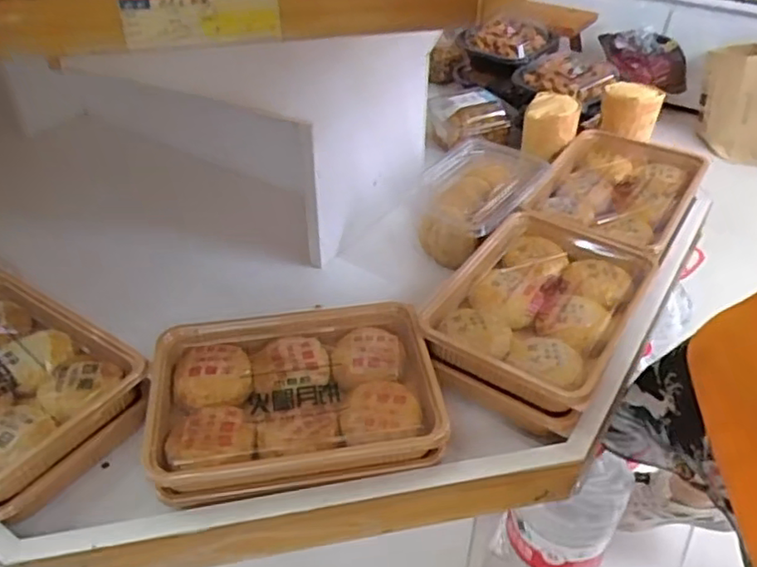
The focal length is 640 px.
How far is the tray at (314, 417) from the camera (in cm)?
61.8
